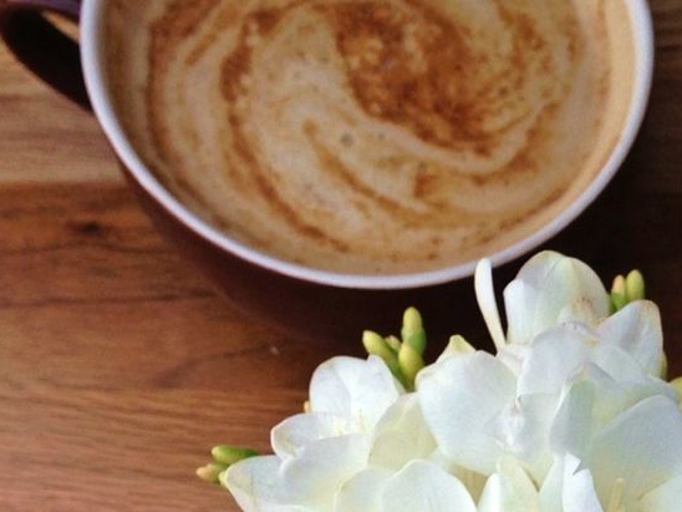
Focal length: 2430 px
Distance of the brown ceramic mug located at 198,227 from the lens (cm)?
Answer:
around 46.7 cm
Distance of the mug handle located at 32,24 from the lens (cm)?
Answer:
around 48.3 cm
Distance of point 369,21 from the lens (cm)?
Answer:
around 52.1 cm
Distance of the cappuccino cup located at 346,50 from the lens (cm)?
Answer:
around 51.7 cm
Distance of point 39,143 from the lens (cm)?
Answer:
around 52.8 cm
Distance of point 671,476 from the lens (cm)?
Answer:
around 37.4 cm
